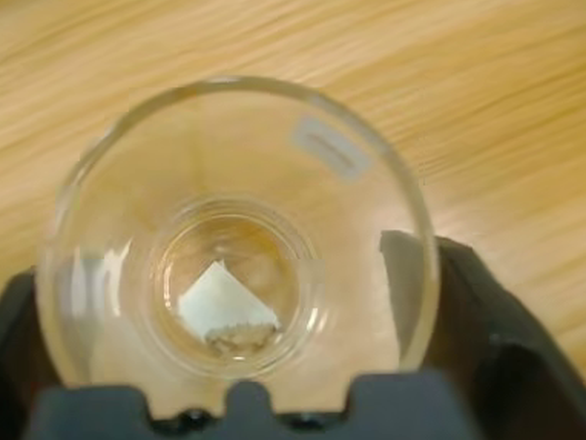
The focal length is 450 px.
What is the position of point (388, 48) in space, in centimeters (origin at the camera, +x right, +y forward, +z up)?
(3.4, 18.4, 6.2)

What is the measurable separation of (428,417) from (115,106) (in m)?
0.148

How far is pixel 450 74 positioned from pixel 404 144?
0.032 meters

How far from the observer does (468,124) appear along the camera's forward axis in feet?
0.605

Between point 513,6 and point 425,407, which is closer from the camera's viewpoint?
point 425,407

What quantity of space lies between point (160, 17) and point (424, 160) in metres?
0.108

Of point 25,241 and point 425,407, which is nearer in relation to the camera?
point 425,407

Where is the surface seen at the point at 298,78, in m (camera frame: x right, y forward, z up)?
(0.001, 0.175, 0.050)

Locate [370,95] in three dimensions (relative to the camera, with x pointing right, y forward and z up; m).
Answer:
(0.028, 0.179, 0.044)

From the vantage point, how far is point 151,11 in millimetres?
170

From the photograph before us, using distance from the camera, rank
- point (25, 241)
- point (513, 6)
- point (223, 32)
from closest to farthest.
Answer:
point (25, 241), point (223, 32), point (513, 6)

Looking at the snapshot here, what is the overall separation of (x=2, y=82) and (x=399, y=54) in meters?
0.142

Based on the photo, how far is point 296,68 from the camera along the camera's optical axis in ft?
0.577

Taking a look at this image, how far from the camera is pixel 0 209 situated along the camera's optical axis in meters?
0.148

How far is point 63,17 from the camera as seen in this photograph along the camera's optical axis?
0.164m

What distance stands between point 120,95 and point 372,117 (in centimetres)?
9.1

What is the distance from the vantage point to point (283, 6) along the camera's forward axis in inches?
7.04

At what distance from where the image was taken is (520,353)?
0.082 metres

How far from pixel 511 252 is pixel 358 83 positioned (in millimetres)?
84

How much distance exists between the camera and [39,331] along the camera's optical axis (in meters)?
0.092

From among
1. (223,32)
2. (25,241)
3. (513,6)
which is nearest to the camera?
(25,241)

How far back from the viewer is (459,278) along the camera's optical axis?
0.330 ft
